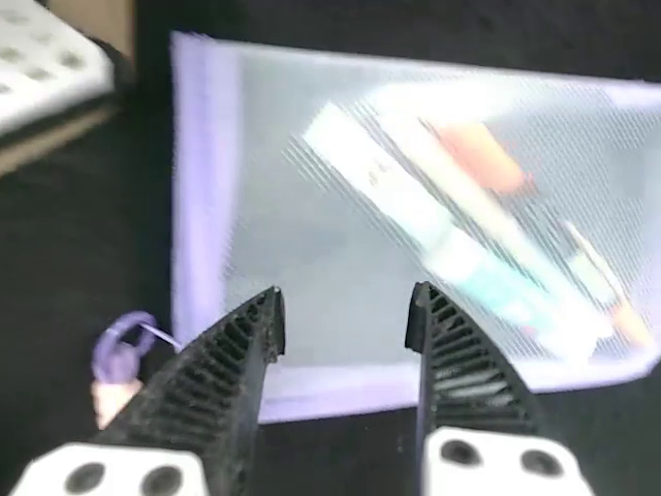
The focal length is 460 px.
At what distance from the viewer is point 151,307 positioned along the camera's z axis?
0.170 meters

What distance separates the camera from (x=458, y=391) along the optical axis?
0.091m

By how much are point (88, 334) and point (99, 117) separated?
0.249ft

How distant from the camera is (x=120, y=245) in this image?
0.542 ft

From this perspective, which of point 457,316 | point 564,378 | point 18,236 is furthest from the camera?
point 564,378

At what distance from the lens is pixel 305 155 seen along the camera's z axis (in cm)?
17.6

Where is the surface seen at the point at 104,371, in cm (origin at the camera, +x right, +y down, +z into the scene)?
(-8.1, 4.3, 16.3)

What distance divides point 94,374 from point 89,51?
109mm

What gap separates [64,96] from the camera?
0.142m

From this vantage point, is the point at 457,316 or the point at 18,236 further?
the point at 18,236

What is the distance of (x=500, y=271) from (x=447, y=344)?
0.110 m

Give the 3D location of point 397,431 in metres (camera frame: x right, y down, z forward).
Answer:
(0.025, 0.079, 0.201)

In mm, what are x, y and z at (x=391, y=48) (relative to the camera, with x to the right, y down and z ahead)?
(21, -77, 179)

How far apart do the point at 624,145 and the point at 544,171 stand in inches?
1.75

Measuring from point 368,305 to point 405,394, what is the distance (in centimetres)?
4.3

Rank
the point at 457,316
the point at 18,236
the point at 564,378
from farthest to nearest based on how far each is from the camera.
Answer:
the point at 564,378, the point at 18,236, the point at 457,316

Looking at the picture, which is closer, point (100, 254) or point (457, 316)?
point (457, 316)

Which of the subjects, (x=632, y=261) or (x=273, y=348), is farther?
(x=632, y=261)

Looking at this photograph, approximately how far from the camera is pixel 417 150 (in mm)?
188

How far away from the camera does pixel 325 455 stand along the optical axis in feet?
0.638

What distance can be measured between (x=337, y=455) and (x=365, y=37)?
0.548 feet

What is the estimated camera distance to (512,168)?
0.199m

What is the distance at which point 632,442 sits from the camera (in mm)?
231
